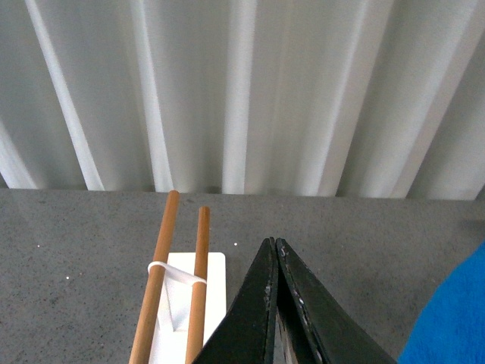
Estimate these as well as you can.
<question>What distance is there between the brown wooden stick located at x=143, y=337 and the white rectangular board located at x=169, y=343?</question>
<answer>6 in</answer>
